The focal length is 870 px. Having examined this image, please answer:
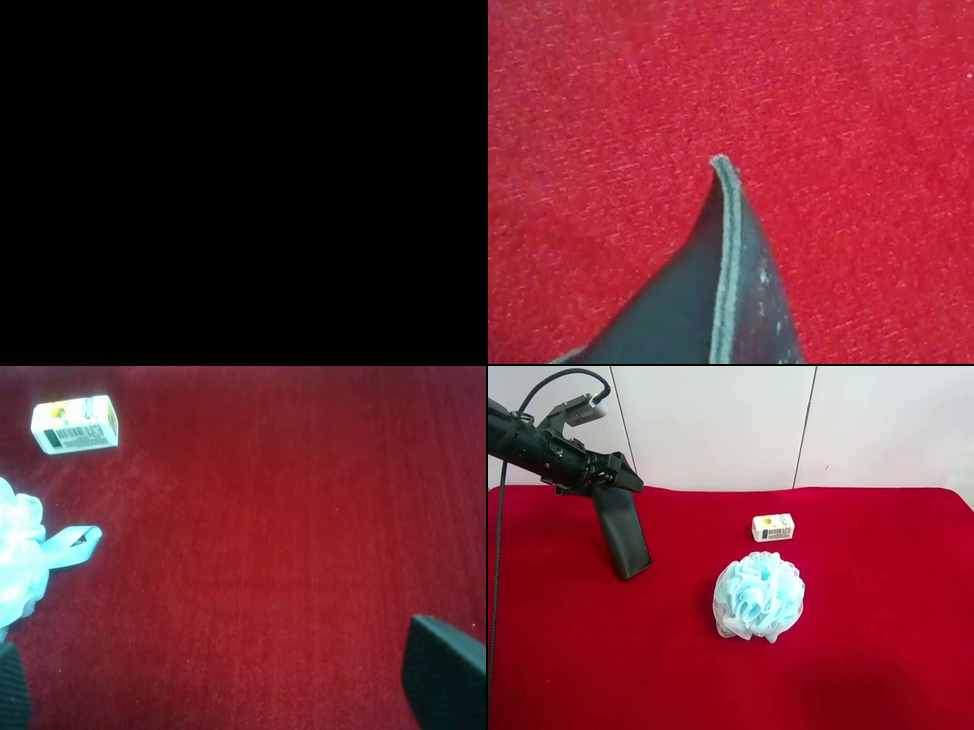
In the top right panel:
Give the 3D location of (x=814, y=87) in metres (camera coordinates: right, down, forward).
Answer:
(0.028, -0.032, 0.295)

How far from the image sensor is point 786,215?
0.279 metres

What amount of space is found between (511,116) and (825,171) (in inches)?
3.91

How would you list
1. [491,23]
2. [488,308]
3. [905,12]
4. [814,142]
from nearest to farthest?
[488,308] → [491,23] → [814,142] → [905,12]

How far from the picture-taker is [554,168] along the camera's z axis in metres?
0.259

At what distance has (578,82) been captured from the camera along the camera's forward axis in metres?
0.269

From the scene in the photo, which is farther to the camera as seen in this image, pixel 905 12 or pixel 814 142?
pixel 905 12

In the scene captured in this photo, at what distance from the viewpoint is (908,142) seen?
301mm

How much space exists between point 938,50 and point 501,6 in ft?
0.492

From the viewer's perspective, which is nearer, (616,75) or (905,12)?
(616,75)

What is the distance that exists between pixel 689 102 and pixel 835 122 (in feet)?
0.167

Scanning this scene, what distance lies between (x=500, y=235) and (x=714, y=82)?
0.270 ft

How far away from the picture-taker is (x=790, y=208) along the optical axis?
0.280 meters

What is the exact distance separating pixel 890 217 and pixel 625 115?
9.3 centimetres

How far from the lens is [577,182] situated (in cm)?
26.1

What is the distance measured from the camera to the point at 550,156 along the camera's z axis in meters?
0.260

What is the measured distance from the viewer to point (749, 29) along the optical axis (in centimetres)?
29.3

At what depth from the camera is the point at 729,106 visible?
11.14 inches

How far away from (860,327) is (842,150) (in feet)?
0.196

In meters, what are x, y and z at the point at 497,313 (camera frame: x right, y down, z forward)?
(-0.063, 0.036, 0.244)

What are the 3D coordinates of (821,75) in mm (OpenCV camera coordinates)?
(31, -36, 297)

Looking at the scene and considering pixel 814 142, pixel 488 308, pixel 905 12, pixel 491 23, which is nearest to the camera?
pixel 488 308
